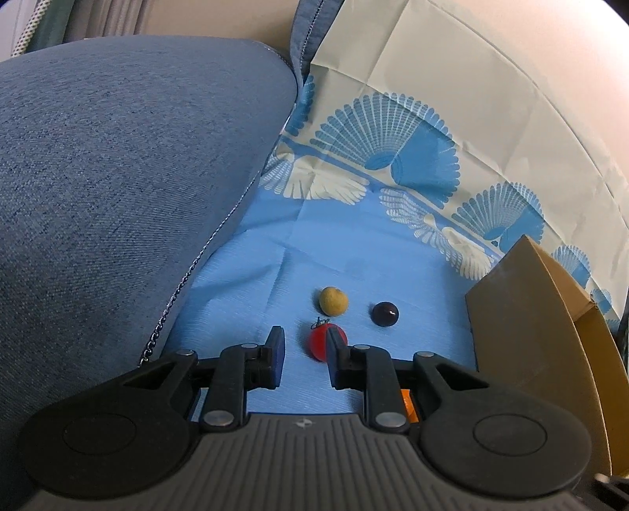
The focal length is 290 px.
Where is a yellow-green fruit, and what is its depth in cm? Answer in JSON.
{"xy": [333, 300], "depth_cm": 25.8}
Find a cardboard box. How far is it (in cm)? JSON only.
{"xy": [542, 337], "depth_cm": 22.4}
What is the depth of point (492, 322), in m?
0.314
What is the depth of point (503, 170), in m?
0.452
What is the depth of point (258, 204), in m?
0.354
